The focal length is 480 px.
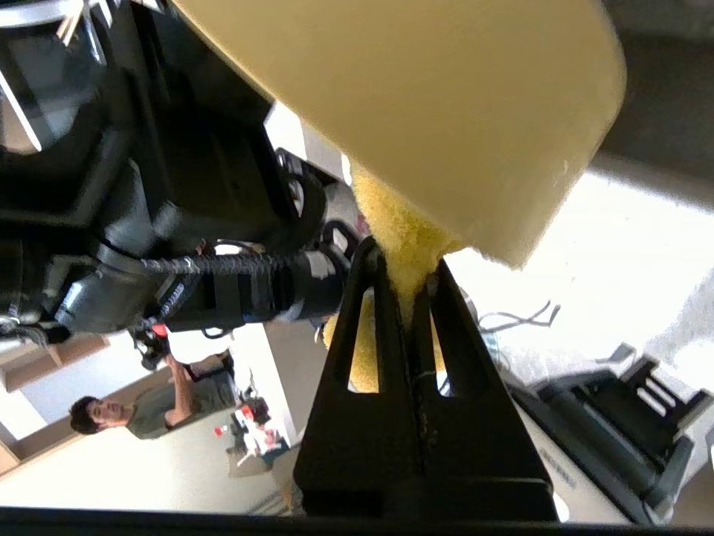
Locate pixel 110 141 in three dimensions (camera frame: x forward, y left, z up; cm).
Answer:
(17.0, 8.8, 4.6)

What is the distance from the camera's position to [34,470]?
316.6 cm

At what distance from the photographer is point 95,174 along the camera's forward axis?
179 mm

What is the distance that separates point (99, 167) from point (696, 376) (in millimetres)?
301

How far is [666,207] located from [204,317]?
1.284 feet

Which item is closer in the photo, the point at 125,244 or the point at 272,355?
the point at 125,244

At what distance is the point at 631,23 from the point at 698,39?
0.057 metres

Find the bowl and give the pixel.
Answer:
[438,97]

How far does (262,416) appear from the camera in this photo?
5.830 ft

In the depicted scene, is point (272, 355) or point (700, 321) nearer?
point (700, 321)

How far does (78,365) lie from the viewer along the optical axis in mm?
4914

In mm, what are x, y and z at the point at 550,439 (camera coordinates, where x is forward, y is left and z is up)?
(460, -184, -163)

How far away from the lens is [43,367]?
4.847 m

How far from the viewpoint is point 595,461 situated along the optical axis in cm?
45.9

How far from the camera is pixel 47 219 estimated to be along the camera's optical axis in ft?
0.608

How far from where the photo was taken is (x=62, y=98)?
1.097 m

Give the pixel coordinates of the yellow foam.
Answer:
(399, 230)

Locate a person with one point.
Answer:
(134, 413)

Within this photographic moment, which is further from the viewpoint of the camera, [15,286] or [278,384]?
[278,384]

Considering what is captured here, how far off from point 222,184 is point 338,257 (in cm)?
45.0
